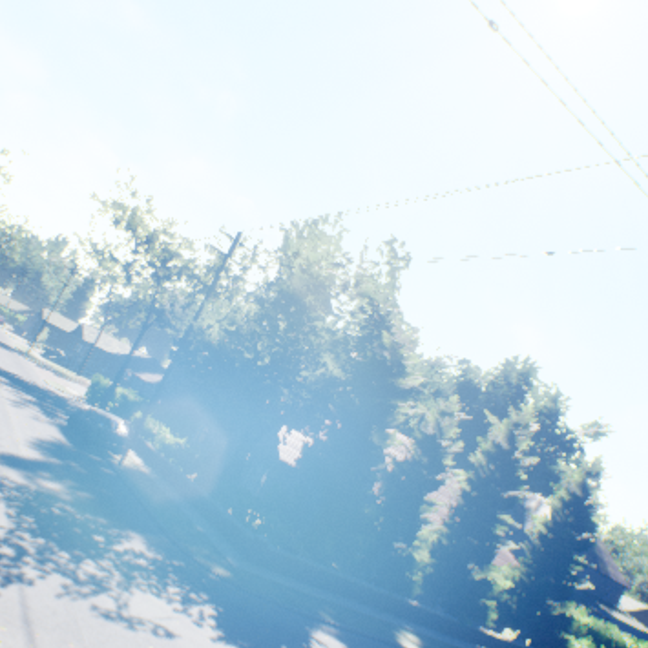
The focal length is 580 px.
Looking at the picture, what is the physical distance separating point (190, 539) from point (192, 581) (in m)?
3.98

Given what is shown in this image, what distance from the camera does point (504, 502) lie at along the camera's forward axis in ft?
88.8

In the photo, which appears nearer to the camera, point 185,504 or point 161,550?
point 161,550

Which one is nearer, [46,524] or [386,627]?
[46,524]

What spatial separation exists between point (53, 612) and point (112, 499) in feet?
32.7

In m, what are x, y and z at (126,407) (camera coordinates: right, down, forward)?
(-16.92, 7.29, 47.86)

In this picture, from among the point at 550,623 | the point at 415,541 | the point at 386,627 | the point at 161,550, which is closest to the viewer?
the point at 161,550

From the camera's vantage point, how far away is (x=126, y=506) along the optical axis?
61.7 feet

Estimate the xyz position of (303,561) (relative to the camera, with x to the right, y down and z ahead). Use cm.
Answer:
(-81, 866, 2078)

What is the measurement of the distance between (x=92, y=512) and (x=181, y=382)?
40674 millimetres

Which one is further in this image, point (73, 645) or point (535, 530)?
point (535, 530)

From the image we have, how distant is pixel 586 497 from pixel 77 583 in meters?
28.0

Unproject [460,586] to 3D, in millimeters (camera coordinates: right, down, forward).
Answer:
(5979, 11857, 26370)

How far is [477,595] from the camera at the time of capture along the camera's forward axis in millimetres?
26288

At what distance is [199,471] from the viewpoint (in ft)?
86.0

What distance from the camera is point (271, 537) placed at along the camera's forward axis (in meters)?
20.3

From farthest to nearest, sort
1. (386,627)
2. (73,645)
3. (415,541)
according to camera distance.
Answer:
1. (415,541)
2. (386,627)
3. (73,645)

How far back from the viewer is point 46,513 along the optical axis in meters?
13.8

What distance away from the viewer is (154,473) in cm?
2735

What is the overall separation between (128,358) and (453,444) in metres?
31.3

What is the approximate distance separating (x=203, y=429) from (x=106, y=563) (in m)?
40.5

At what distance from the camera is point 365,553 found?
931 inches

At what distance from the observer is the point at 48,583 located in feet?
33.2
